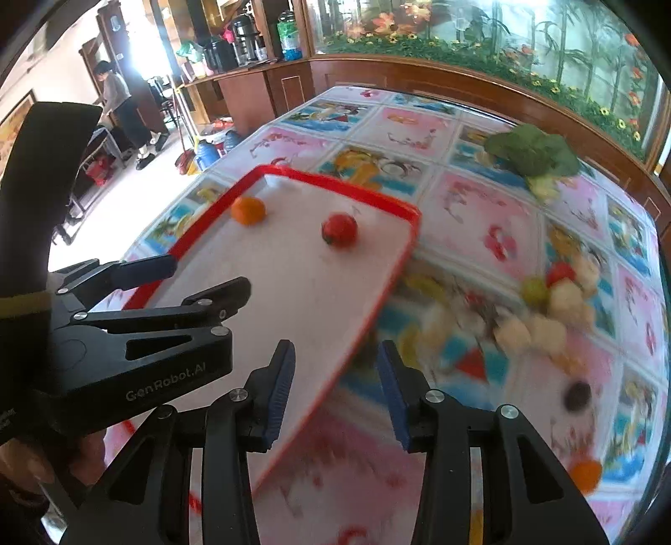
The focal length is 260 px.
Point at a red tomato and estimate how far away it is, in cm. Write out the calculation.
Location: (339, 229)
Endpoints: (321, 230), (357, 230)
Size in the image = 357 − 321 = 36 px
Physical size ≈ 3.0 cm
Depth = focal length × physical size / size in the image = 260 × 3.0 / 36 = 21.7 cm
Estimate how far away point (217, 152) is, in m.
1.409
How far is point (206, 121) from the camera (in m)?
1.590
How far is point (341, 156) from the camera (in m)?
0.317
